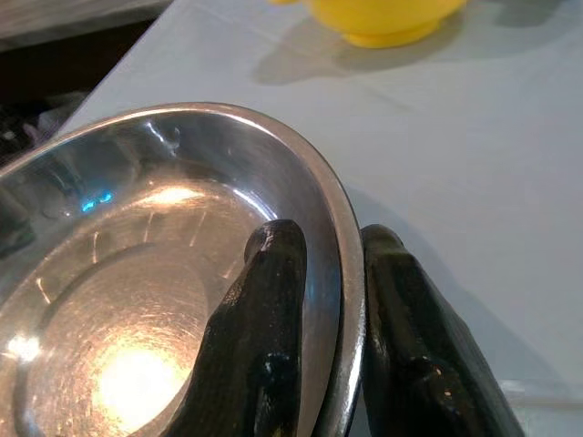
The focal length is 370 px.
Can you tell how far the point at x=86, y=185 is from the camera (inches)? 6.5 inches
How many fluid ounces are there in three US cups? Three US cups hold 24 US fluid ounces.
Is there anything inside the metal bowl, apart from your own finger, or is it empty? It looks empty
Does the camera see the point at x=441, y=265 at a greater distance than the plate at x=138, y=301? No
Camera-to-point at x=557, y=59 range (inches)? 6.2 inches
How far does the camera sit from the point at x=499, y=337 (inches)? 3.9 inches
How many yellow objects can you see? Just one
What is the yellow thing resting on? The white table
